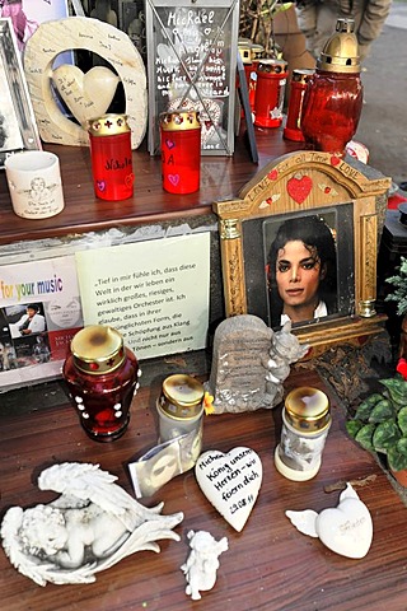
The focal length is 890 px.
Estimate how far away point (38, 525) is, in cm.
100.0
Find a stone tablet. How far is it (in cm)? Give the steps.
Pixel: (251, 364)
Edge pixels: (221, 413), (286, 323)
Span in the image = sqrt((286 - 221)^2 + (413 - 323)^2) = 111 px
Real span ≈ 14.8 cm
Depth = focal length * real span / span in the image = 890 * 14.8 / 111 = 118.7 cm
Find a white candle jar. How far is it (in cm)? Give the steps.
Pixel: (303, 433)
Edge pixels: (294, 480), (310, 387)
Span in the image = sqrt((310 - 294)^2 + (480 - 387)^2) = 94 px
Real span ≈ 11.6 cm
Depth = focal length * real span / span in the image = 890 * 11.6 / 94 = 109.8 cm
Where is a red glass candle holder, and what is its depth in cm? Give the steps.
Pixel: (333, 94)
Edge pixels: (324, 152), (346, 19)
Span in the image = sqrt((346 - 324)^2 + (152 - 19)^2) = 135 px
Real span ≈ 19.7 cm
Depth = focal length * real span / span in the image = 890 * 19.7 / 135 = 129.9 cm
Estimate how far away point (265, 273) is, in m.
1.290
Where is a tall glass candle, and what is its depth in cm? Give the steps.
Pixel: (101, 381)
Edge pixels: (96, 325), (107, 441)
Span in the image = sqrt((107 - 96)^2 + (441 - 325)^2) = 117 px
Real span ≈ 14.4 cm
Depth = focal length * real span / span in the image = 890 * 14.4 / 117 = 109.5 cm
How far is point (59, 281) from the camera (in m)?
1.221
